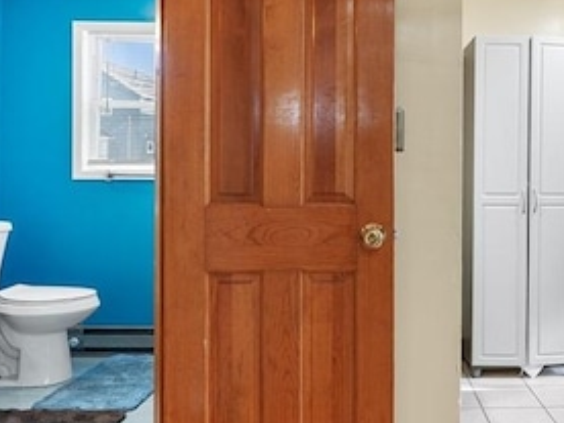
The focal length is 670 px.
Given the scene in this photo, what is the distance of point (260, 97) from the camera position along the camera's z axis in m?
1.87

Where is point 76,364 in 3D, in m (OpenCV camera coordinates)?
(-1.17, 0.90, 4.26)

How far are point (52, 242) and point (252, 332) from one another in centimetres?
297

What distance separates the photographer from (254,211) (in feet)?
6.09

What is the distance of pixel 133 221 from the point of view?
4496 mm

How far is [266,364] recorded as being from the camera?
74.0 inches

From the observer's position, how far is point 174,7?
1868 millimetres

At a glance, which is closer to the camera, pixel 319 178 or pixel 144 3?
pixel 319 178

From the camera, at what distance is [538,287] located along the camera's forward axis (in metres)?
3.73

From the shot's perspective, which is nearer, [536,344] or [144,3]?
[536,344]

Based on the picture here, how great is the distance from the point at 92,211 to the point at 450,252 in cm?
310

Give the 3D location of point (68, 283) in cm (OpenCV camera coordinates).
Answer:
(-130, 45, 454)

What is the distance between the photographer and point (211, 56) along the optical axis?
188cm

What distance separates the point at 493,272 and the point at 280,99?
2.35m

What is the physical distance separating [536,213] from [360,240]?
7.46ft

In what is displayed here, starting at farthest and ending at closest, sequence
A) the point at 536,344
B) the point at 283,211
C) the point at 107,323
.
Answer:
the point at 107,323 → the point at 536,344 → the point at 283,211

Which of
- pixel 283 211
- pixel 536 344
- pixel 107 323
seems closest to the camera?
pixel 283 211

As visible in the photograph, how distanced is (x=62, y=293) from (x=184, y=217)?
224 cm

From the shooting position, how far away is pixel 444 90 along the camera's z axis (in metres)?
1.87

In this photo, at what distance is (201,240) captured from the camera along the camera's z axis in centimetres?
188

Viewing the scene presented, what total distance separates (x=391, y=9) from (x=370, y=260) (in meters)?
0.69

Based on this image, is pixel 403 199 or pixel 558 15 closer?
pixel 403 199

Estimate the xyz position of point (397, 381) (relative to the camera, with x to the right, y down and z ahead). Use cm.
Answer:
(33, 49, 190)
